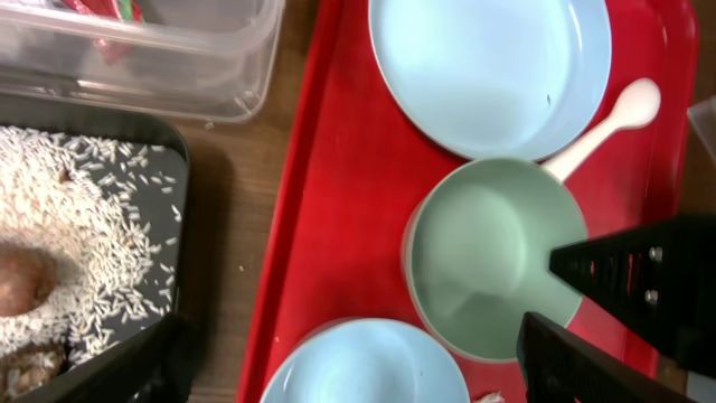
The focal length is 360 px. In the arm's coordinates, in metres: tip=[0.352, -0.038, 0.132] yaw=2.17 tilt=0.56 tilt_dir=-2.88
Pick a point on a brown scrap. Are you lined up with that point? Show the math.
Brown scrap: at (22, 279)
Going straight down, the gripper lands at: (311, 268)
Offset right in the image ~ -0.140 m
Offset up in the image ~ 0.000 m
Image right, in the arm's axes = (cos(yaw), sin(yaw)) = (cos(2.17), sin(2.17)) = (-0.564, 0.826)
Image up, in the arm's axes = (-sin(yaw), cos(yaw)) = (-0.826, -0.564)
Move = offset right * image right + offset up * image up = -0.140 * (-0.564, 0.826) + 0.000 * (-0.826, -0.564) = (0.079, -0.116) m
Goal = tip + move = (0.352, -0.038) + (0.079, -0.116) = (0.431, -0.154) m
Length of the move = sqrt(0.079**2 + (-0.116)**2) = 0.140 m
Lined up (within 0.02 m)? 0.140 >= 0.02, so no
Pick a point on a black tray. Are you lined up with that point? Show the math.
Black tray: at (91, 224)
Going straight down, the gripper lands at: (311, 268)
Offset right in the image ~ -0.126 m
Offset up in the image ~ 0.026 m
Image right, in the arm's axes = (cos(yaw), sin(yaw)) = (cos(2.17), sin(2.17)) = (-0.564, 0.826)
Image up, in the arm's axes = (-sin(yaw), cos(yaw)) = (-0.826, -0.564)
Move = offset right * image right + offset up * image up = -0.126 * (-0.564, 0.826) + 0.026 * (-0.826, -0.564) = (0.050, -0.119) m
Goal = tip + move = (0.352, -0.038) + (0.050, -0.119) = (0.402, -0.157) m
Length of the move = sqrt(0.050**2 + (-0.119)**2) = 0.129 m
Lined up (within 0.02 m)? 0.129 >= 0.02, so no
